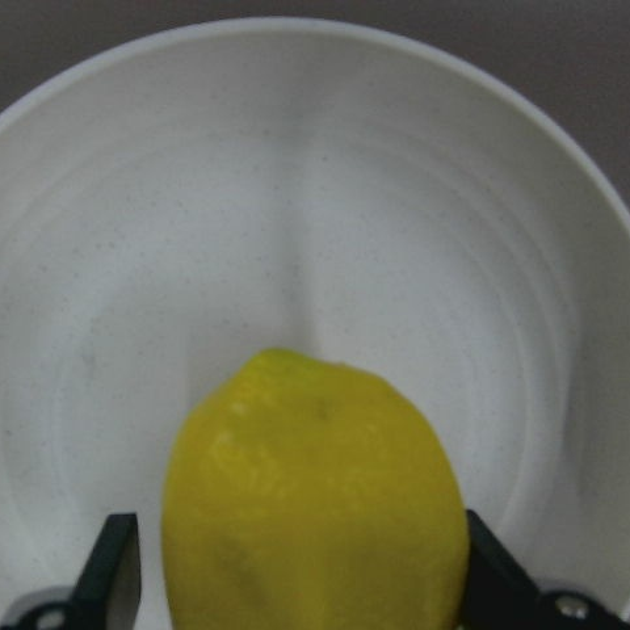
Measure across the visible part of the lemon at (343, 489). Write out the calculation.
Physical size ≈ 6.1 cm
Edges: (164, 489), (457, 489)
Size in pixels = 457 - 164 = 293 px
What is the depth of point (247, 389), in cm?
12.2
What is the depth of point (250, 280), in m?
0.160
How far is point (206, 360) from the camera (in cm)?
16.2
